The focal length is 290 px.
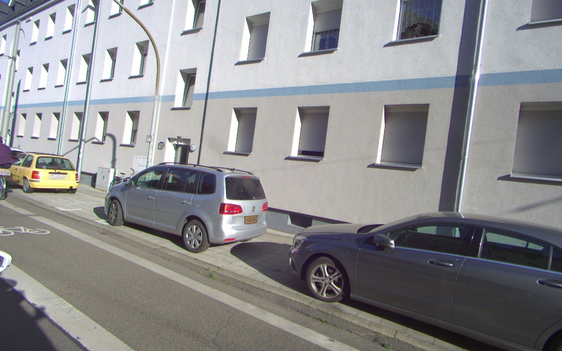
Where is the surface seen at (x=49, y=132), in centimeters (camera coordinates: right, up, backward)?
(-1389, 290, -1721)

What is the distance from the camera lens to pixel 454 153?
6465mm

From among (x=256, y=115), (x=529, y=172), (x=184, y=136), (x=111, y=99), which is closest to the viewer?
(x=529, y=172)

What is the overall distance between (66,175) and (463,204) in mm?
12909

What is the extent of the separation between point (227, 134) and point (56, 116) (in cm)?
1405

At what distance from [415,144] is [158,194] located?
616 centimetres

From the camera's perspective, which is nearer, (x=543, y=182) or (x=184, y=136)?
(x=543, y=182)

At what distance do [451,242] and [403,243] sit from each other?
1.02m

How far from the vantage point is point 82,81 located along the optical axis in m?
16.1

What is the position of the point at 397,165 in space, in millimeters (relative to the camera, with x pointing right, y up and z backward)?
(2804, 408, -7038)

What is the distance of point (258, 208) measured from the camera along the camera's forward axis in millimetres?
6029

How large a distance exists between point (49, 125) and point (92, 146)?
17.7ft

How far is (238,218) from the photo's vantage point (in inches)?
221

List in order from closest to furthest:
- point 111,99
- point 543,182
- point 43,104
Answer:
point 543,182 < point 111,99 < point 43,104

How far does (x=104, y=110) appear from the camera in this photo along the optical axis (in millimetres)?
14226

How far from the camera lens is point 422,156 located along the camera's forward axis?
281 inches

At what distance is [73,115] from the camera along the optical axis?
1588 cm

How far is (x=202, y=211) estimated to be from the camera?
5.51 metres

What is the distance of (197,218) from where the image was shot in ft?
19.4

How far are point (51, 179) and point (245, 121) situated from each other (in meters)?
7.15

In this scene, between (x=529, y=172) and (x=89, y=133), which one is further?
(x=89, y=133)

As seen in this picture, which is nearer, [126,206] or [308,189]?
[126,206]

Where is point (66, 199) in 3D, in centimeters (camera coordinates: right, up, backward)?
(-751, -53, -1003)
